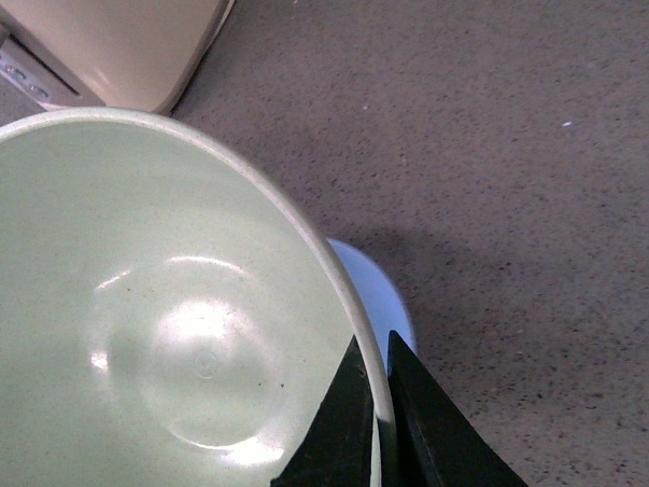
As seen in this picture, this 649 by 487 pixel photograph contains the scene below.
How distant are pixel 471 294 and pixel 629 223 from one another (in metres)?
0.102

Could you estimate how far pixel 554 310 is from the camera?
9.63 inches

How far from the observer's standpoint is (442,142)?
30.6 cm

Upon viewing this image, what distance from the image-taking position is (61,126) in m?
0.091

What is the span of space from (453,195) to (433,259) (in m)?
0.048

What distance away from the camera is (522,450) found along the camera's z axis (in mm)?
223

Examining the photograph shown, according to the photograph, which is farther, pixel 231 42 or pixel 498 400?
pixel 231 42

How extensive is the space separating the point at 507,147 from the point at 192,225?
239mm

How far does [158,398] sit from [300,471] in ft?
0.331

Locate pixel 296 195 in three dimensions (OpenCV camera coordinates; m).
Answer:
(-0.021, -0.036, 0.320)

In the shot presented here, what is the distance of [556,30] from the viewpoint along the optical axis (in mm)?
316

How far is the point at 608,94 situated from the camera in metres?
0.287

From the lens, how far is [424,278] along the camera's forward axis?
272 millimetres

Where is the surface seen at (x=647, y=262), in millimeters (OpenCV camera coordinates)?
(185, 11, 242)

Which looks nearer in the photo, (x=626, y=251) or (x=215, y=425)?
(x=215, y=425)

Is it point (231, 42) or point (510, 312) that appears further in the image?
point (231, 42)

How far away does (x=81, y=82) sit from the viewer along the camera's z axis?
1.059 feet

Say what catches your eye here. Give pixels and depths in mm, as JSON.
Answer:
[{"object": "green bowl", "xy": [168, 327], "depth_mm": 143}]
